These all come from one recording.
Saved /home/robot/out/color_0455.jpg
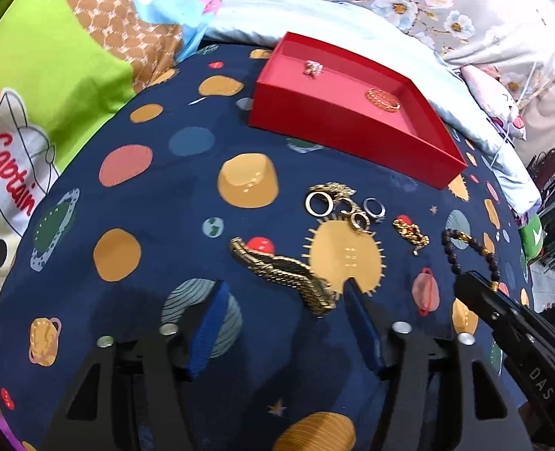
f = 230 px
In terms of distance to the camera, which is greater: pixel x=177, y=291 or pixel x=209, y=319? Pixel x=177, y=291.
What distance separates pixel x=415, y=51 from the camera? Approx. 66.7cm.
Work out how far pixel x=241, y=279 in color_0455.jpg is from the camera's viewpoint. Approx. 13.9cm.
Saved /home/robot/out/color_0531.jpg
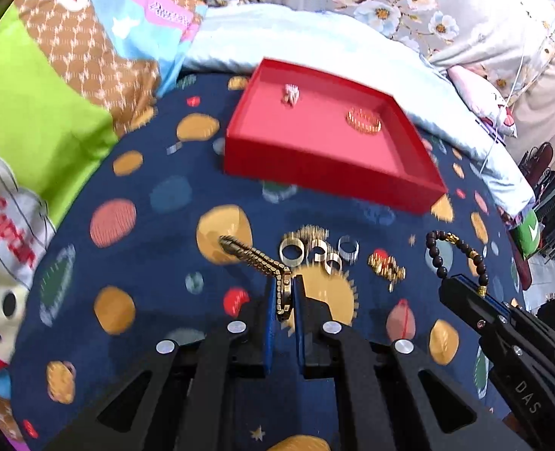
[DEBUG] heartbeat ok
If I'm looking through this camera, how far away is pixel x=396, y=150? Approx. 31.4cm.
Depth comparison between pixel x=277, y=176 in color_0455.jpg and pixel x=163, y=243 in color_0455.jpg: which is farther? Pixel x=277, y=176 in color_0455.jpg.
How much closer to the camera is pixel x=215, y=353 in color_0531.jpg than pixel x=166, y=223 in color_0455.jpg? 7.7cm.
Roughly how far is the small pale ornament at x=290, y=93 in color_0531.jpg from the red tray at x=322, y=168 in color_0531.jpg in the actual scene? Approx. 19.1cm.
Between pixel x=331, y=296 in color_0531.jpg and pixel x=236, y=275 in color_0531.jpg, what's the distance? Approx. 7.8cm.
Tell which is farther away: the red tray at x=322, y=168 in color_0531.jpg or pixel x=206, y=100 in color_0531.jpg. Pixel x=206, y=100 in color_0531.jpg.
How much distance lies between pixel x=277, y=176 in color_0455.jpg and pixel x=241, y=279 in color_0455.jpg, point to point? Approx. 8.6cm.
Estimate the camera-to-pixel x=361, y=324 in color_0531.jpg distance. Approx. 17.1cm.
